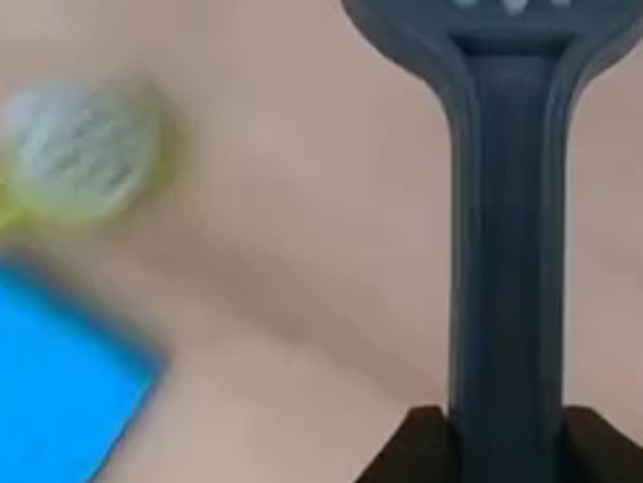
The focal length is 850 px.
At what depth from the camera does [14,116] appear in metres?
0.238

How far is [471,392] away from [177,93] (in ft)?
0.608

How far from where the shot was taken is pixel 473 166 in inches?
3.69

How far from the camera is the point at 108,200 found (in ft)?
0.780

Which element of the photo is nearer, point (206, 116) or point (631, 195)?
point (631, 195)

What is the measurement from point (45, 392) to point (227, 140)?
0.324 feet

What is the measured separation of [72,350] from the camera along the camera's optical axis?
0.892 ft

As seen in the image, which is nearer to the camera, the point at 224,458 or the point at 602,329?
the point at 602,329

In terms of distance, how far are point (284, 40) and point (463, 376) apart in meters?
0.171

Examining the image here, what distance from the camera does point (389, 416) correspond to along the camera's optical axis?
0.265 m

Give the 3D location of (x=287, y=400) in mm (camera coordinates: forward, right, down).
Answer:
(273, -10, 51)

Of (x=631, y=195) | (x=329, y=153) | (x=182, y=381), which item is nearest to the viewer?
(x=631, y=195)

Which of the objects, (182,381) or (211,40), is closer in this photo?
(211,40)

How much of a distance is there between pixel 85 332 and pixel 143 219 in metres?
0.040

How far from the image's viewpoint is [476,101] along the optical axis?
0.093 meters

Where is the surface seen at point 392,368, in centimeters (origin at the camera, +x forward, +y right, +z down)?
(26.2, 2.2, 4.0)

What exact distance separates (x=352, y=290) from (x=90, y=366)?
85mm

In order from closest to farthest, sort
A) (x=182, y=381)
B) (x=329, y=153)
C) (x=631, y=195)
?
1. (x=631, y=195)
2. (x=329, y=153)
3. (x=182, y=381)

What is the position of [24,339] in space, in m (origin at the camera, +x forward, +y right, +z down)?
(0.274, -0.091, 0.031)

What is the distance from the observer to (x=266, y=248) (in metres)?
0.264

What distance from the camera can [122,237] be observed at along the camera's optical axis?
0.275m

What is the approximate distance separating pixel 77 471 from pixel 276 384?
0.234 feet

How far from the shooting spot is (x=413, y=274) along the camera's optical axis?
0.831 ft
